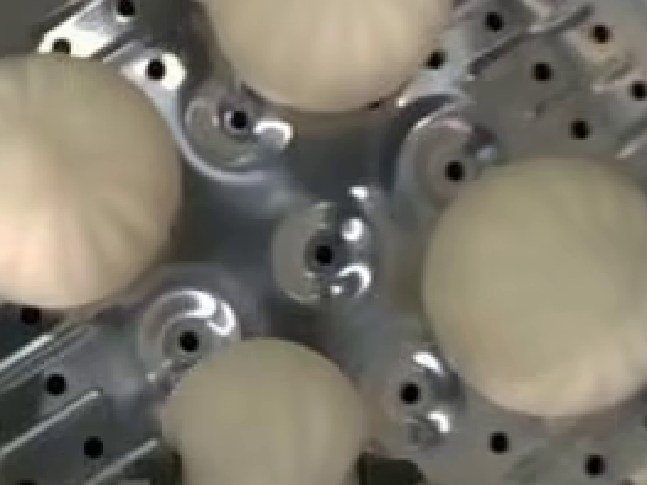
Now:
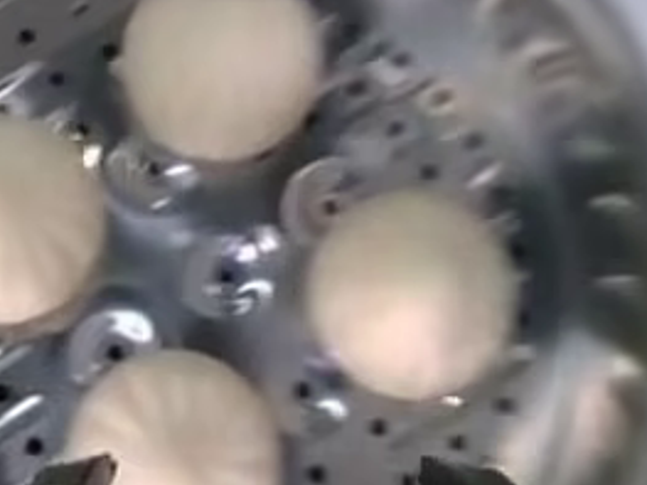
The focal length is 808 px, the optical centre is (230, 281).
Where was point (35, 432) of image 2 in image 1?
[95, 431]
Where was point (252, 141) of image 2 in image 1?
[360, 86]
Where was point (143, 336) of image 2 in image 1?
[224, 324]
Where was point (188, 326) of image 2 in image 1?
[277, 309]
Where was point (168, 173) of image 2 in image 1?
[256, 128]
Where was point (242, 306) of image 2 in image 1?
[342, 290]
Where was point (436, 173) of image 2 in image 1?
[589, 131]
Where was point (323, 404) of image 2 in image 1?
[433, 413]
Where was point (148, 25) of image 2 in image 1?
out of view
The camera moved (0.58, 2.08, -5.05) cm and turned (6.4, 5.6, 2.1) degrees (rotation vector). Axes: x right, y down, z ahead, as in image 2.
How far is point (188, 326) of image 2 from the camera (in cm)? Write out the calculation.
Same point in image 1: (277, 309)
Lens distortion: small
Corrected for the turn = (277, 309) rotated by (-6.4, -5.6, -2.1) degrees = (201, 400)
Disparity in y = 400 − 326 = 74 px
Pixels from centre = 400 − 281 = 119 px
Depth = (focal length × move down − pixels from centre × move ahead) / disparity = (808 × 2.08 − 119 × (-5.05)) / 74 = (1680.64 − (-600.95)) / 74 = 2281.59 / 74 = 30.8 cm
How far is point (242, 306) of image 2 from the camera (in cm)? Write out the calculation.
Same point in image 1: (342, 290)
Lens distortion: small
Corrected for the turn = (342, 290) rotated by (-6.4, -5.6, -2.1) degrees = (265, 378)
Disparity in y = 378 − 306 = 72 px
Pixels from centre = 378 − 281 = 97 px
Depth = (focal length × move down − pixels from centre × move ahead) / disparity = (808 × 2.08 − 97 × (-5.05)) / 72 = (1680.64 − (-489.85)) / 72 = 2170.49 / 72 = 30.1 cm
